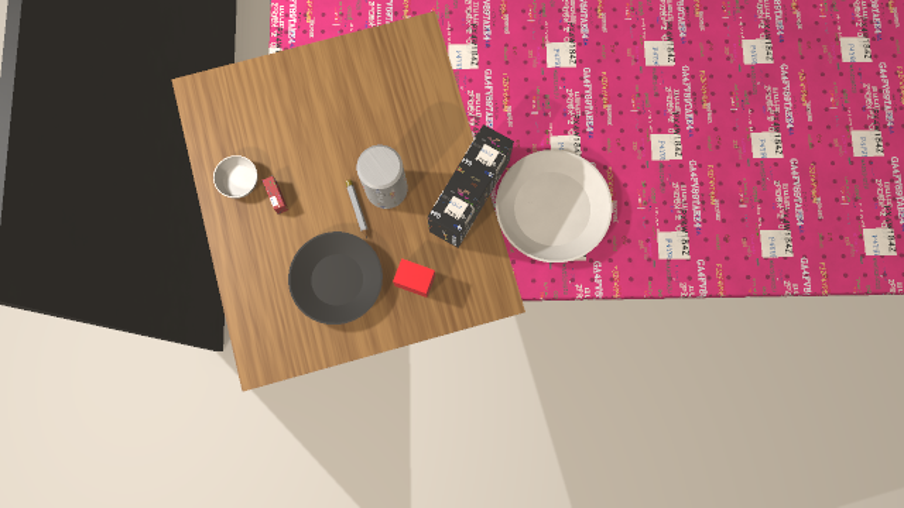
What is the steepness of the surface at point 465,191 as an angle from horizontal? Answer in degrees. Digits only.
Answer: 0
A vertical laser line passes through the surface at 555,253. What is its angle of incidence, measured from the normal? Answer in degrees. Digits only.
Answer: 34
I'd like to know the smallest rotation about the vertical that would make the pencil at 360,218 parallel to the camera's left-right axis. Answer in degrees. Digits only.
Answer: 71
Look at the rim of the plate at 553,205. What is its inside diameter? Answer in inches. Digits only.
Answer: 7
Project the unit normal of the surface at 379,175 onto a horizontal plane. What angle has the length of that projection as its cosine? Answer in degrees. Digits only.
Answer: 90
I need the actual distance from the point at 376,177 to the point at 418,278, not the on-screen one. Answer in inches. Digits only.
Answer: 6
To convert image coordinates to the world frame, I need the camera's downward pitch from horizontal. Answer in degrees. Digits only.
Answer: 79
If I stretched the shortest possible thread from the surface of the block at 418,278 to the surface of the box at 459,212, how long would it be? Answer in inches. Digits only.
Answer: 2
